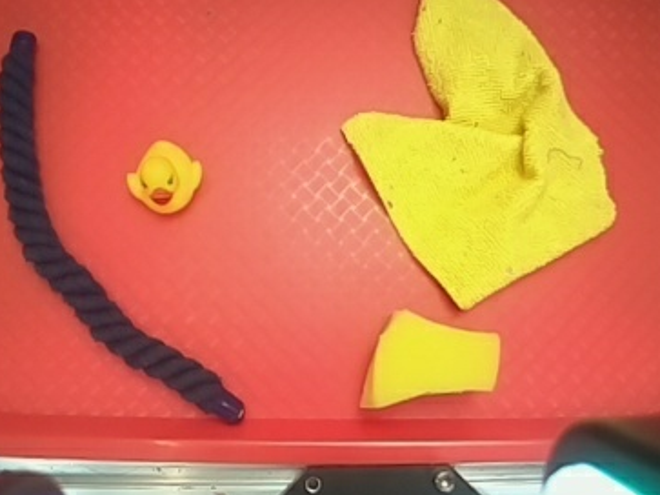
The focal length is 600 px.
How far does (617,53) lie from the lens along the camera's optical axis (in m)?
0.308

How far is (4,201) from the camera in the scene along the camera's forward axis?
0.959ft

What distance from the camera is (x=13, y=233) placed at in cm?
29.0

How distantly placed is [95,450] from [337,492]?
111 millimetres

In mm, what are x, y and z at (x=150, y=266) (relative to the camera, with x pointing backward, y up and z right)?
(-288, -9, -87)

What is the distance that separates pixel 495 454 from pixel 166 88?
236mm

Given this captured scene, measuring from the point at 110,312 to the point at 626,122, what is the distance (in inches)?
10.72

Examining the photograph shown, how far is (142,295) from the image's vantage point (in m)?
0.286

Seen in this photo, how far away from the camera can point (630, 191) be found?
0.977ft

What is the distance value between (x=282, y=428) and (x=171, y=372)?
0.057 metres

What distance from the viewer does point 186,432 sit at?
0.270m

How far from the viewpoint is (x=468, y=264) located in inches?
11.11

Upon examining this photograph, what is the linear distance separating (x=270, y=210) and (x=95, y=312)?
0.096 meters

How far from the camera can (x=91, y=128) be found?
29.7 cm

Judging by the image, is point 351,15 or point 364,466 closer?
point 364,466

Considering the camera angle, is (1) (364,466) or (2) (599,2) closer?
(1) (364,466)

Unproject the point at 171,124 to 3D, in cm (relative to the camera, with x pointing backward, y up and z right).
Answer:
(-29.8, 6.1, -7.8)

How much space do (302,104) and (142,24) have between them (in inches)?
3.67

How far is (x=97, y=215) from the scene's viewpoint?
0.291 metres

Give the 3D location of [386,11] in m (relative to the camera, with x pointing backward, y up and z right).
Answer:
(-0.308, 0.120, 0.029)
